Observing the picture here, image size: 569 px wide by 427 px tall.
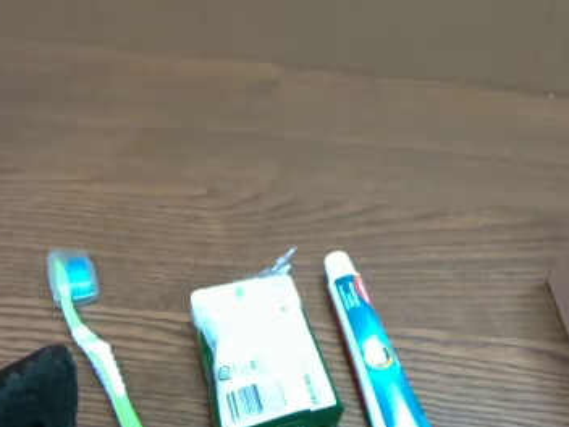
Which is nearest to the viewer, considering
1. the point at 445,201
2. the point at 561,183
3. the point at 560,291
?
the point at 560,291

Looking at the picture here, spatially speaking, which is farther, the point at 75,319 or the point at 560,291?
the point at 560,291

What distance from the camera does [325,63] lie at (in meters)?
0.586

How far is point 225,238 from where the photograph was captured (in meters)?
0.363

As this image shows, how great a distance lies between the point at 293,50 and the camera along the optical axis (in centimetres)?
58.0

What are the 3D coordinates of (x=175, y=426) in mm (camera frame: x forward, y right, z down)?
(258, -50, 100)

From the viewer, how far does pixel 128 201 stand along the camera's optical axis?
0.388m

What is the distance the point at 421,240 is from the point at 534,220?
100mm

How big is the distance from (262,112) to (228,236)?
18.3cm

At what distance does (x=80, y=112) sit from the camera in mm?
485

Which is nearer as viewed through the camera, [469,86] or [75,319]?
[75,319]

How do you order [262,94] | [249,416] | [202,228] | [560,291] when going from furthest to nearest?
[262,94] → [202,228] → [560,291] → [249,416]

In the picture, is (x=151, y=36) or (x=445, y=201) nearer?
(x=445, y=201)

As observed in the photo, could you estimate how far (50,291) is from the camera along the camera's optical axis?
1.049ft

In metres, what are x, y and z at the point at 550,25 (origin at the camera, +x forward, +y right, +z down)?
(0.531, 0.288, -0.204)

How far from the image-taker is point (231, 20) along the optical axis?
1.860 feet

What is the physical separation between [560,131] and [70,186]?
45.7 cm

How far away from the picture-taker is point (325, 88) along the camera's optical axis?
556mm

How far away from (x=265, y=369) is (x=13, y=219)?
220 millimetres

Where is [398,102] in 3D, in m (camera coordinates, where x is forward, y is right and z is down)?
(0.539, 0.121, -0.117)

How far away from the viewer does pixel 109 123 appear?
1.551ft

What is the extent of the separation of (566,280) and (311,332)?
0.549 ft

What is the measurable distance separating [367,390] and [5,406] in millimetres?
206
